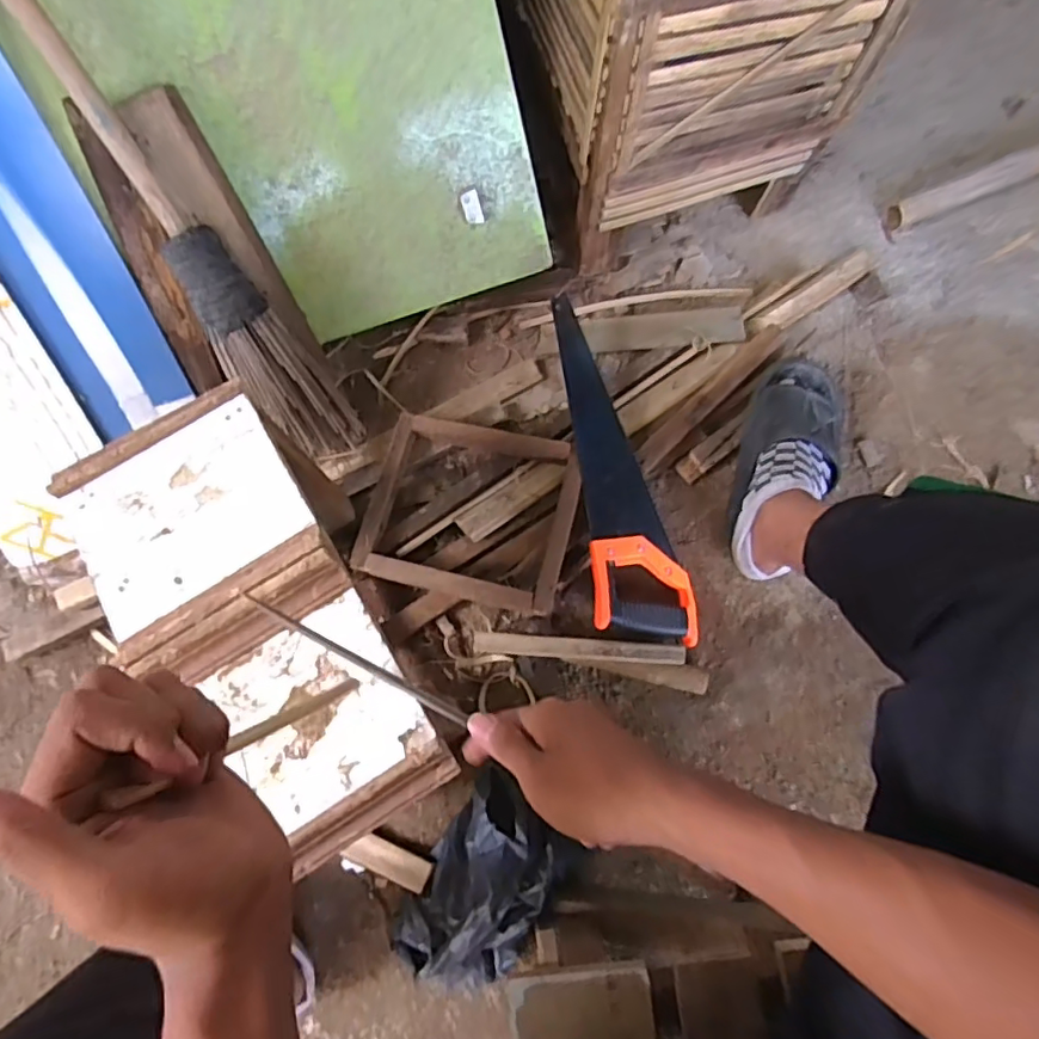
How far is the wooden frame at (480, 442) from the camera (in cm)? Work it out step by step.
Edges: (373, 489), (569, 539)
Real size ≈ 24.1 cm
Size in pixels = √((569 - 373)² + (539 - 489)²) = 202 px
Focal length ≈ 670 px
Depth = focal length × real size / size in pixels = 670 × 24.1 / 202 = 79.9 cm
